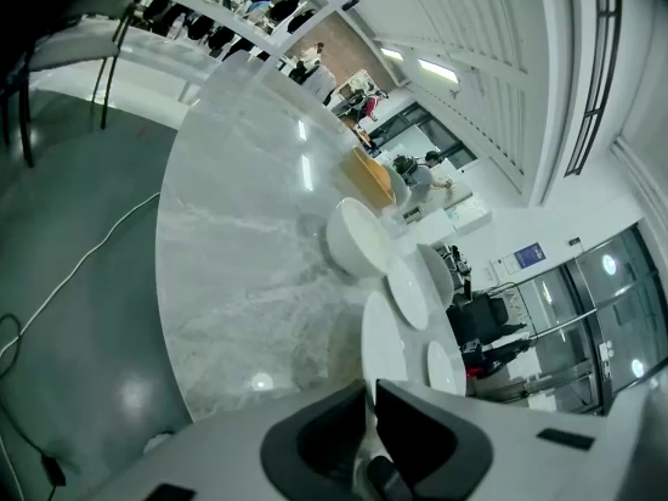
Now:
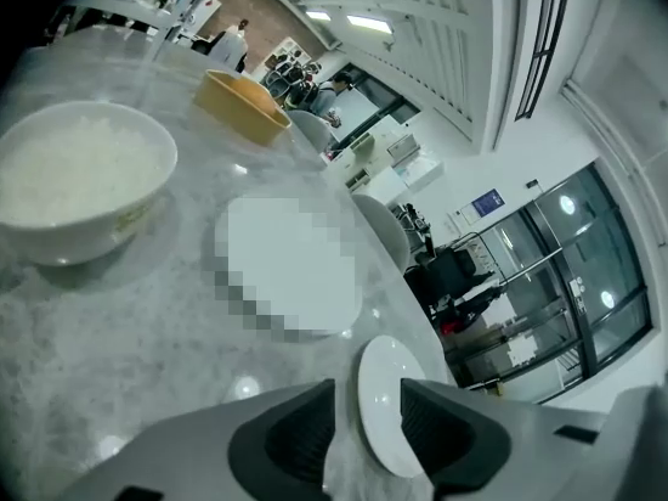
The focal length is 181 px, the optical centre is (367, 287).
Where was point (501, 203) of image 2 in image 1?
[542, 257]
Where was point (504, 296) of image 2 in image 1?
[532, 350]
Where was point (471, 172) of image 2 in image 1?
[518, 223]
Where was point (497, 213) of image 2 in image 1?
[537, 266]
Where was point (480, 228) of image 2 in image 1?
[519, 278]
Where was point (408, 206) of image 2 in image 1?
[453, 247]
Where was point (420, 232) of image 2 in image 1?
[461, 275]
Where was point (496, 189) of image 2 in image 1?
[539, 242]
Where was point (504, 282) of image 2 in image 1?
[534, 336]
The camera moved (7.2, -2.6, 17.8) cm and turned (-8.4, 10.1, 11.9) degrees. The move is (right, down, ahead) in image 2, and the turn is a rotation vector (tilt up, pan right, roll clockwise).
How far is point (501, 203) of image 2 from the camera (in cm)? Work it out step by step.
In image 1: (542, 257)
Lens distortion: too large to triangulate
Depth by eye ≈ 222.0 cm
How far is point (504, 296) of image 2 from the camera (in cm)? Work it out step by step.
In image 1: (532, 350)
Lens distortion: too large to triangulate
Depth by eye ≈ 252.8 cm
